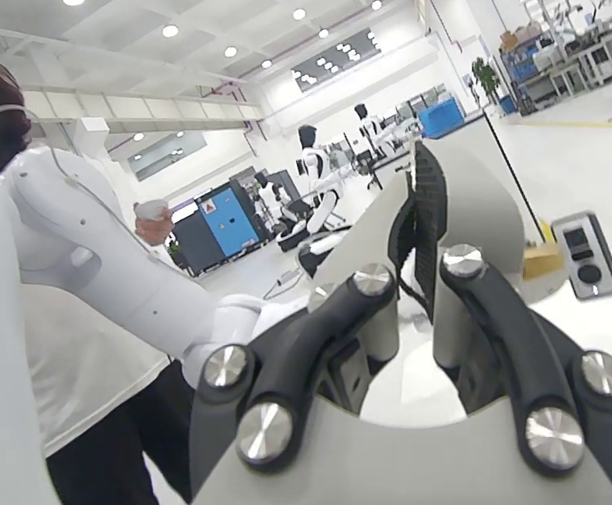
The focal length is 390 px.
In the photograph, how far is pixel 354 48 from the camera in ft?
20.027

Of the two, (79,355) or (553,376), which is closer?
(553,376)

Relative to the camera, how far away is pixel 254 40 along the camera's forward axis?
5949mm

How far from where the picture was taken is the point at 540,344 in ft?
0.224

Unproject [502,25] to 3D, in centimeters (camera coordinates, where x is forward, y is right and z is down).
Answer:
(409.7, 243.3, -281.2)

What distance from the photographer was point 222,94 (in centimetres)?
679.3

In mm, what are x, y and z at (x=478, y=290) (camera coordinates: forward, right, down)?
(80, 36, 9)

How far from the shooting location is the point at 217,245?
19.734 feet

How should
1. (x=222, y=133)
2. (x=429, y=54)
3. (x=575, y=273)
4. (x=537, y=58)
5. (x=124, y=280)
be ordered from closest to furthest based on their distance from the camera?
(x=575, y=273) → (x=124, y=280) → (x=537, y=58) → (x=429, y=54) → (x=222, y=133)

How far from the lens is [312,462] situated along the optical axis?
6.6cm

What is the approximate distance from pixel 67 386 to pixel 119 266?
0.493 metres

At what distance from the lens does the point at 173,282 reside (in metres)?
0.587

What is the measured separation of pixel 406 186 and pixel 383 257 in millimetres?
34

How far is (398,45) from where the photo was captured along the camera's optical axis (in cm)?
588.6

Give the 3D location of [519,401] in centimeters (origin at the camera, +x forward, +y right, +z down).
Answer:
(6.3, 3.4, 2.5)

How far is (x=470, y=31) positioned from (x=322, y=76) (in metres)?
2.565

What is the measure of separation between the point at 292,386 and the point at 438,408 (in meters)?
0.536

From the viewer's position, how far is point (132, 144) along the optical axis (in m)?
6.787

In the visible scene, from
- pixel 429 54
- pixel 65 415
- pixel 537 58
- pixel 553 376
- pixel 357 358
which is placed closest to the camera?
pixel 553 376

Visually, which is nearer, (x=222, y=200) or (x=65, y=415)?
(x=65, y=415)

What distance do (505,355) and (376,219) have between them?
5.3 cm

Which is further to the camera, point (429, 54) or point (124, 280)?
point (429, 54)

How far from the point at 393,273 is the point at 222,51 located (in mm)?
6730
